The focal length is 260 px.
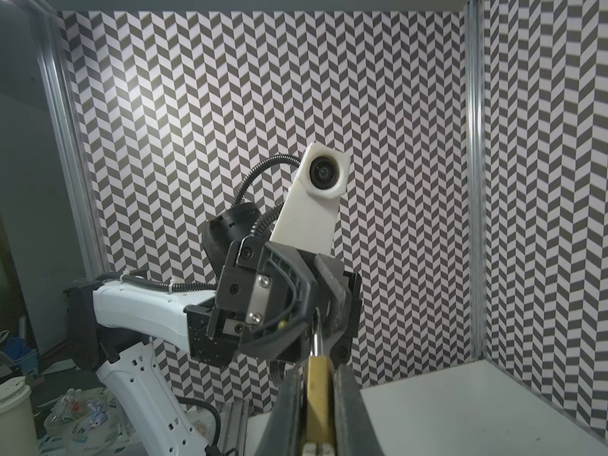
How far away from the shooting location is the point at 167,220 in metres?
0.623

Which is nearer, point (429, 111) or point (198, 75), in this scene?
point (198, 75)

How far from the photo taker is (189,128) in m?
0.616

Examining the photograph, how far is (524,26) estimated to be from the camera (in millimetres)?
580

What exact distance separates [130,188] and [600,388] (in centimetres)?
108.0

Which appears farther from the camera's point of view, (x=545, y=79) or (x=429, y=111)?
(x=429, y=111)

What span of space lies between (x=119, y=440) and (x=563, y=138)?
117.9cm

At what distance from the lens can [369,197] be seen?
69.6 centimetres

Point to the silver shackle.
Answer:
(315, 335)

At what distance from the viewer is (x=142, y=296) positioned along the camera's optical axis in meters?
0.326

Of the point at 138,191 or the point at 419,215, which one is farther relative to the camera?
the point at 419,215

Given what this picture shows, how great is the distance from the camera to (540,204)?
22.79 inches

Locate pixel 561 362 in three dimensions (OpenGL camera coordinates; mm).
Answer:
(592, -289, -545)

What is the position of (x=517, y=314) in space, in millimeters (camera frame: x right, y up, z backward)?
(574, -217, -651)

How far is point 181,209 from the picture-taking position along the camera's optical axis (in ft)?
2.054

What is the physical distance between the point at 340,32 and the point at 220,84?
0.317 meters

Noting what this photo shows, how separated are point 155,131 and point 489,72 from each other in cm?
85.2

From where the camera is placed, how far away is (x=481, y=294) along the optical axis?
0.756m
